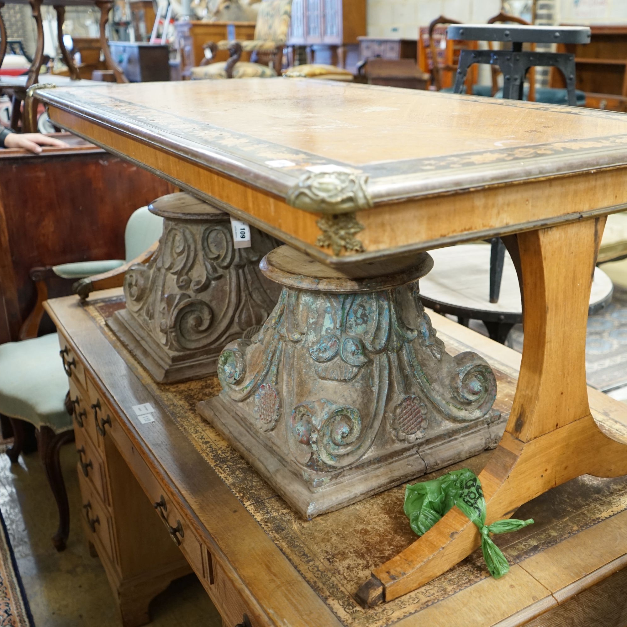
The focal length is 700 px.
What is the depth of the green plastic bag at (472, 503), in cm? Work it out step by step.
Endpoints: (403, 506), (509, 566)
Real size ≈ 16.4 cm
Size in pixels = √((509 − 403)² + (566 − 506)²) = 122 px
Distance from the camera = focal length × real size / size in pixels = 700 × 16.4 / 122 = 94.1 cm
